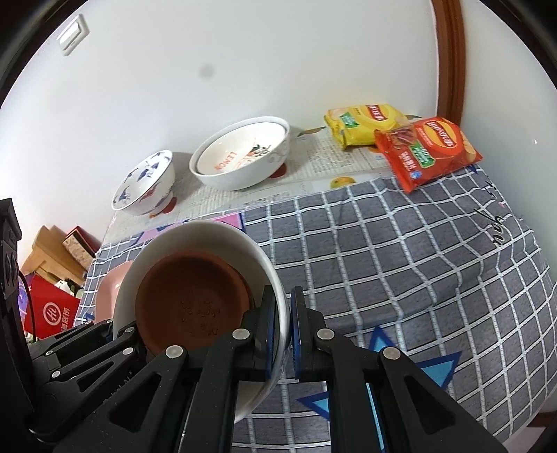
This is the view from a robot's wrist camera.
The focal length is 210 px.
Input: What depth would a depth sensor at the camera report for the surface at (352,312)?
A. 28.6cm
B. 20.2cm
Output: B.
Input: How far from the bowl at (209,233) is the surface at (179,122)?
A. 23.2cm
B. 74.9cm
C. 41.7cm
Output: C.
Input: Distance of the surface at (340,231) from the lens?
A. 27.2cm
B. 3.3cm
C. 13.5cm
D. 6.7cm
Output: A.
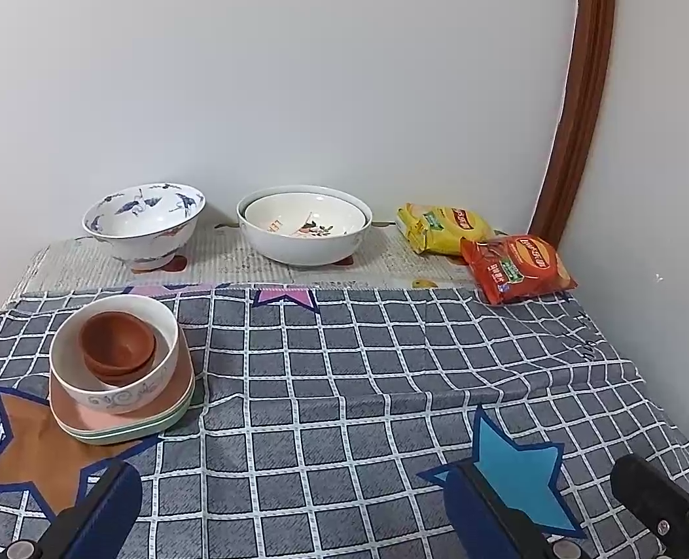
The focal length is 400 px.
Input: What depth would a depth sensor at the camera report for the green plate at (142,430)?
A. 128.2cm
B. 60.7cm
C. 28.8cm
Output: C.
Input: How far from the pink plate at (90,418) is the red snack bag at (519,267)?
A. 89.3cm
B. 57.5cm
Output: B.
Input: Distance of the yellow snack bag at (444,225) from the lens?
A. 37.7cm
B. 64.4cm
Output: B.
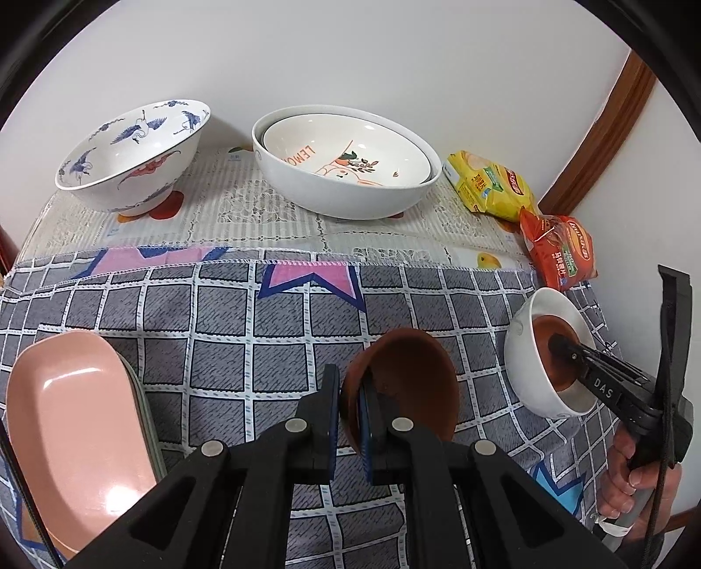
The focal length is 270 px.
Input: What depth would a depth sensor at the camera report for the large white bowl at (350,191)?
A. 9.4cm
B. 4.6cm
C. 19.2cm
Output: C.
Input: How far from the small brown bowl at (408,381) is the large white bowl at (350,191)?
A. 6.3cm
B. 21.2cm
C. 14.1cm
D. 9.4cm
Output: C.
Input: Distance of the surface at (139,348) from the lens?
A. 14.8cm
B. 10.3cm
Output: A.
